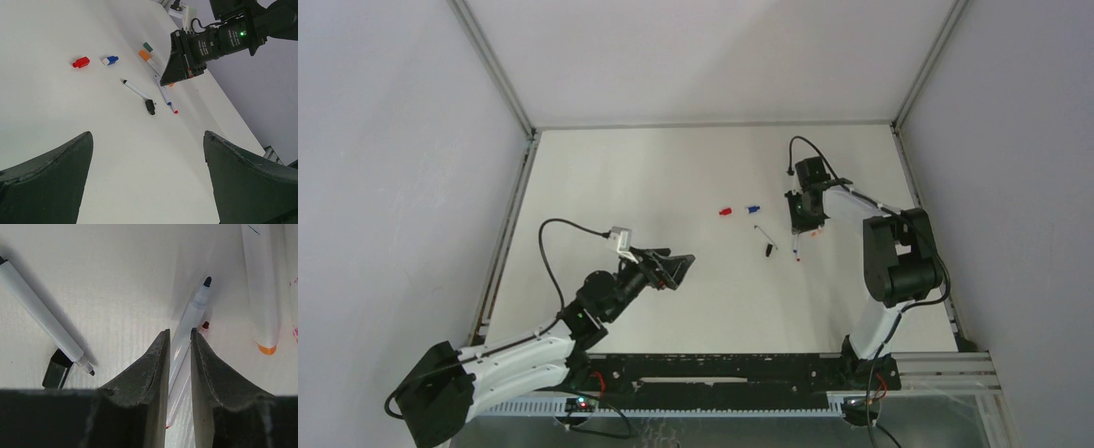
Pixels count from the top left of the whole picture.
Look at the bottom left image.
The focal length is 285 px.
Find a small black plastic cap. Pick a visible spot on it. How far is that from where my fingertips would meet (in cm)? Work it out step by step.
Where the fingertips would meet: pixel (180, 336), depth ≈ 14.9 cm
Small black plastic cap: pixel (57, 370), depth ≈ 16.9 cm
Ahead = object depth - fingertip depth = 16.9 - 14.9 = 2.0 cm
Right of the fingertips ≈ -7.4 cm
Down from the fingertips ≈ 2.3 cm
Straight-line distance = √(ahead² + right² + down²) = √(2.0² + (-7.4)² + 2.3²) = 8.0 cm
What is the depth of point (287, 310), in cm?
15.2
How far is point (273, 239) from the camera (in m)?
0.135
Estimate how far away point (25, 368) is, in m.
0.184
